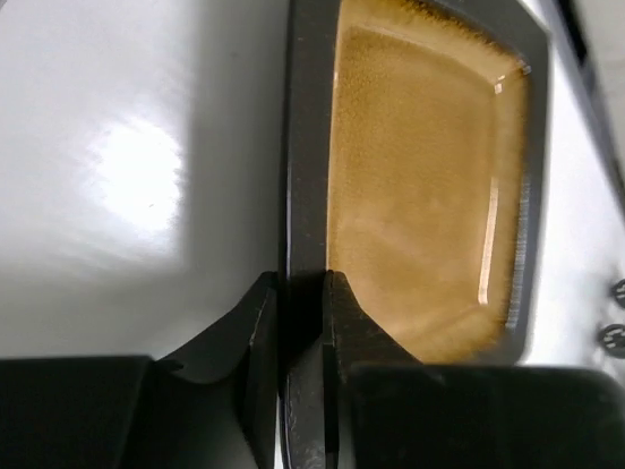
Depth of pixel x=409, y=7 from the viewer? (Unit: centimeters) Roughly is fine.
16
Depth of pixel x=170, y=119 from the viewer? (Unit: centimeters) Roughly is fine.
13
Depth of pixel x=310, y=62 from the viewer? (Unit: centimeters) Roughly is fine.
13
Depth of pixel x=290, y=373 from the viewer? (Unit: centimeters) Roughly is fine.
13
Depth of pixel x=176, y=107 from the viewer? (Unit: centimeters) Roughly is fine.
13
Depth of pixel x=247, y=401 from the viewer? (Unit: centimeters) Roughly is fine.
7
